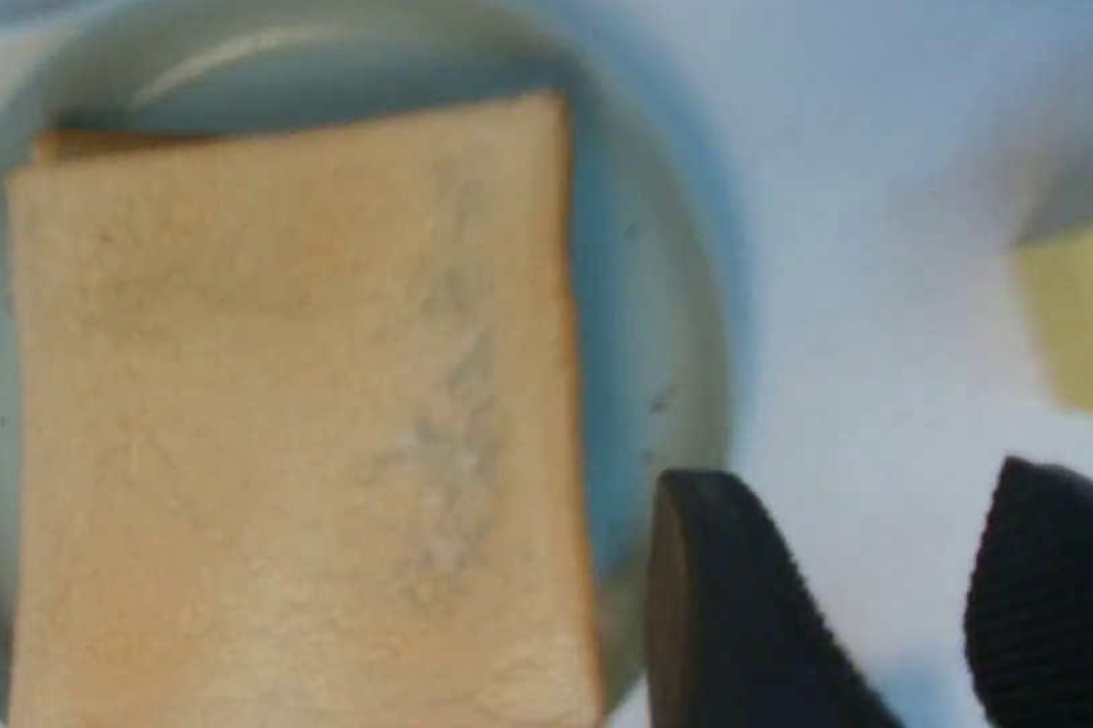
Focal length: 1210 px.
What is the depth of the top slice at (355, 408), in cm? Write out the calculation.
Physical size ≈ 12.1 cm
Edges: (22, 408), (580, 408)
Size in pixels = 580 - 22 = 558 px
Depth = focal length * physical size / size in pixels = 1210 * 12.1 / 558 = 26.2 cm
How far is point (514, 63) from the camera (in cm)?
29.6
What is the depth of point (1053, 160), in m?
0.280
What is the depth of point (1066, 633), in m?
0.104
